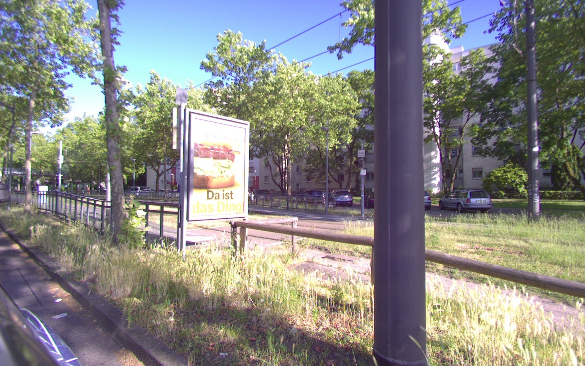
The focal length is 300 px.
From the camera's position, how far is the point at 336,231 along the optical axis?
1007 centimetres

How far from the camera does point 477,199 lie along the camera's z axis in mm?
18898

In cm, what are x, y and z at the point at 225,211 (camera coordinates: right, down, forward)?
(-121, 55, 586)

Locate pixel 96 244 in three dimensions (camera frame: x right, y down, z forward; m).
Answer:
(-4.40, 1.39, 6.98)

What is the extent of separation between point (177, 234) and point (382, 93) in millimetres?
8402

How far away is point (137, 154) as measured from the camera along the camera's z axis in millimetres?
46146

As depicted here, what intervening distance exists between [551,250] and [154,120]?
102 feet

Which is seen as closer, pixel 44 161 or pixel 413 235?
pixel 413 235

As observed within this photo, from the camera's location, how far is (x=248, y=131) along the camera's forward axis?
633cm

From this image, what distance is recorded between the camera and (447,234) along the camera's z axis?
9184mm

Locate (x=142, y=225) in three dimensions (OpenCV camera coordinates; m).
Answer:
(-2.61, 0.75, 5.46)

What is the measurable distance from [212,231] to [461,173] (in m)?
38.3

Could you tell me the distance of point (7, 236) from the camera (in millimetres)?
9229

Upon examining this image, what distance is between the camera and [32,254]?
20.6 feet

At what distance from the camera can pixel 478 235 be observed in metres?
9.13

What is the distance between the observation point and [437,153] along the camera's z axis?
37.2 m

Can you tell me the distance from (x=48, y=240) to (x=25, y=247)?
69cm

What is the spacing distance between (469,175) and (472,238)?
115 feet

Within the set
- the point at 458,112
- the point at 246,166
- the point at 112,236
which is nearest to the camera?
the point at 246,166

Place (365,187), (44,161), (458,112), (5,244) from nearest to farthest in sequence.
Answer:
(5,244)
(458,112)
(365,187)
(44,161)

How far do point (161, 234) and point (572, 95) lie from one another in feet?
81.0

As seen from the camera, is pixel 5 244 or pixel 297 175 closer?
pixel 5 244

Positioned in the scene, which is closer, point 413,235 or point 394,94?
point 394,94
